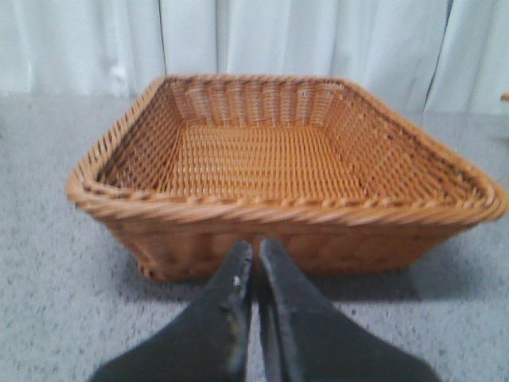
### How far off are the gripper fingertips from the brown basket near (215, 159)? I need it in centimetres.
28.0 cm

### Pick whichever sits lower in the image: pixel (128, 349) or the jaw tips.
pixel (128, 349)

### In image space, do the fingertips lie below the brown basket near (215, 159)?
yes

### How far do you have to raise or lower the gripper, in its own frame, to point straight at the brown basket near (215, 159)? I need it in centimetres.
down by 5.0 cm

